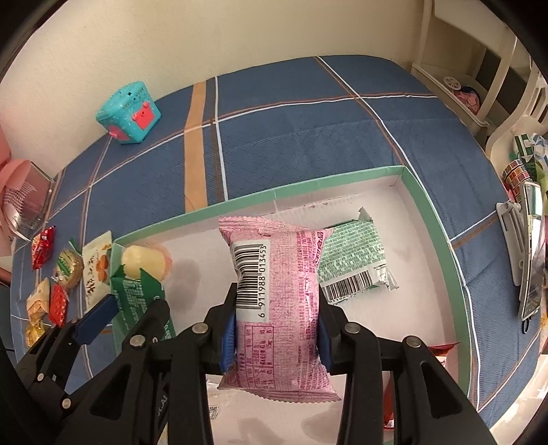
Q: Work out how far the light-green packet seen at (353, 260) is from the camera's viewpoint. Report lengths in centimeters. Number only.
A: 13.7
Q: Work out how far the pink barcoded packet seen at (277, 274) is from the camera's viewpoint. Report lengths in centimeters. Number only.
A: 9.5
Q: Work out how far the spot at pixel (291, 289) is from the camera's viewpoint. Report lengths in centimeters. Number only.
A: 9.2
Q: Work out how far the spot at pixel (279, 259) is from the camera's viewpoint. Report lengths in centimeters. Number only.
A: 9.9
